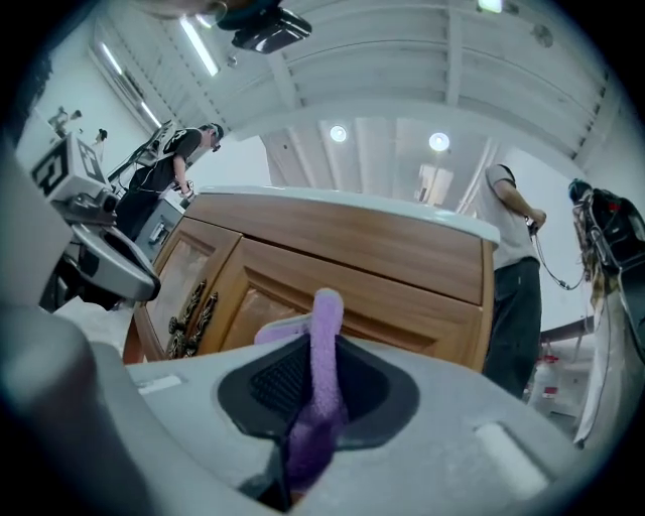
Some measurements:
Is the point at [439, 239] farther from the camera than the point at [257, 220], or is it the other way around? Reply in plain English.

The point at [257, 220] lies farther out.

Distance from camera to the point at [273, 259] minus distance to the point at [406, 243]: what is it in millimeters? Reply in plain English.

Something like 27 millimeters.

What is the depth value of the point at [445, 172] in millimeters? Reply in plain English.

Approximately 3669 millimeters.

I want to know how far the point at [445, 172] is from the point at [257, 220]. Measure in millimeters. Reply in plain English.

Roughly 5893 millimeters.

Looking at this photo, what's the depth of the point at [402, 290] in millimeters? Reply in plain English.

It's about 117 millimeters away.

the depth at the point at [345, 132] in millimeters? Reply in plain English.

Roughly 3991 millimeters from the viewpoint.

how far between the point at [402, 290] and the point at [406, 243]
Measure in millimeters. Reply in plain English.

I get 47 millimeters.

